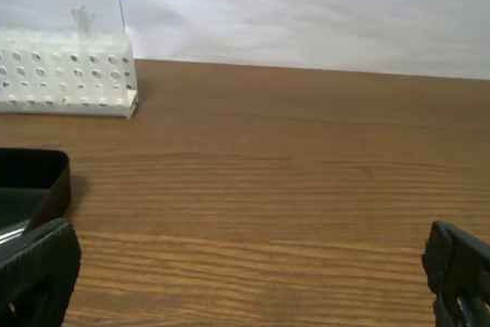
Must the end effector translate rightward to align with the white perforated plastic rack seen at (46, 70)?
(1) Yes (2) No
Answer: 2
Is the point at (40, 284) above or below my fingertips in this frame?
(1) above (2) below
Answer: 2
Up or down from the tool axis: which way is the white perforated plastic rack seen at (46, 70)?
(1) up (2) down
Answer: 2
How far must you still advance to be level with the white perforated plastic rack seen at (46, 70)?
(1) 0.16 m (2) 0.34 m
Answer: 2
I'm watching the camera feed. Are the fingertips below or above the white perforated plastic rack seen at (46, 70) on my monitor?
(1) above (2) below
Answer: 2
